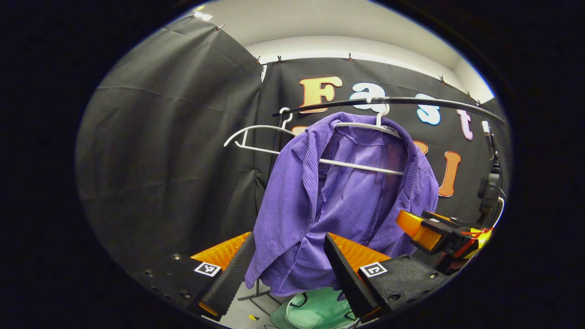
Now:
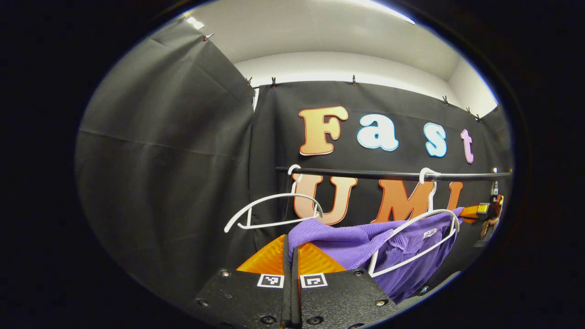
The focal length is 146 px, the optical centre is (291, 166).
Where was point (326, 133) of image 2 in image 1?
[322, 96]
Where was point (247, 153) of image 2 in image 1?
[254, 115]
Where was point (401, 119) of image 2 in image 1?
[392, 88]
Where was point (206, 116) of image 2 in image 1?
[221, 83]
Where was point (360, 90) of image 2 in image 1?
[355, 65]
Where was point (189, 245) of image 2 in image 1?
[195, 184]
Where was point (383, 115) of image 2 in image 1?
[375, 84]
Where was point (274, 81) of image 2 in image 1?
[280, 58]
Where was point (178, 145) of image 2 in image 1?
[198, 102]
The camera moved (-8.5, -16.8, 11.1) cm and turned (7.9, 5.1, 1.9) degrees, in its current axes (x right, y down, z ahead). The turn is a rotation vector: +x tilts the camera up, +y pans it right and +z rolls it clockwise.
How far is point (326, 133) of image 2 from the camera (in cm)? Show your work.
In image 1: (322, 96)
Lens distortion: too large to triangulate
Depth ≈ 73.5 cm
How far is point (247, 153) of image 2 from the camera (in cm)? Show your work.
In image 1: (254, 115)
Lens distortion: too large to triangulate
Depth ≈ 82.6 cm
